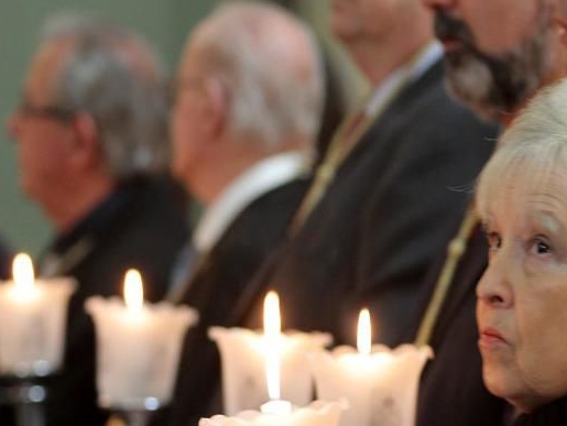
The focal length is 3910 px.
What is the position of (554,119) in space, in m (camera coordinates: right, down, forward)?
(0.31, -0.11, 4.50)

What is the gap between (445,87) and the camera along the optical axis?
7359 mm

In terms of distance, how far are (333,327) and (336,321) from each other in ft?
0.04

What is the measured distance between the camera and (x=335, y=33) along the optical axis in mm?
7999

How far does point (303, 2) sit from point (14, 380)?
22.3 feet

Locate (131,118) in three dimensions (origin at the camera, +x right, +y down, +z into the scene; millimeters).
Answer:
(-435, -271, 11189)

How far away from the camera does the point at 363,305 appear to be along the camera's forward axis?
6978 mm

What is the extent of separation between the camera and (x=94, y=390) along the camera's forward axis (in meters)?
9.90

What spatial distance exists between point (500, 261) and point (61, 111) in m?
6.77

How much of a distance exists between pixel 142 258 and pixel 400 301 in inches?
136

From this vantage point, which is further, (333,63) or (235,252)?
(333,63)

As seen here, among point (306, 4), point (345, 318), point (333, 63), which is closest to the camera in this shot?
point (345, 318)

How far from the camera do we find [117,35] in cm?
1135

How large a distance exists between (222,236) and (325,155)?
2.32 ft

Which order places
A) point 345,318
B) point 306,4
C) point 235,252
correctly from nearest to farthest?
point 345,318 < point 235,252 < point 306,4

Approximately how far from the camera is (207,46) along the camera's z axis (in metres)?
9.99

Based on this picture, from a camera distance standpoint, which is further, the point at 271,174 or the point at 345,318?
the point at 271,174

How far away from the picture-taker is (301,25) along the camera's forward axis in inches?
401

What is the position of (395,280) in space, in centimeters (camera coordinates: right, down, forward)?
(20, 12, 693)

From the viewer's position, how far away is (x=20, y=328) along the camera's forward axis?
8.00m

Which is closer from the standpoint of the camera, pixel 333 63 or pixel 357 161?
pixel 357 161

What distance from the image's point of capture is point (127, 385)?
23.5 ft

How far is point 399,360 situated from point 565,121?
741 millimetres
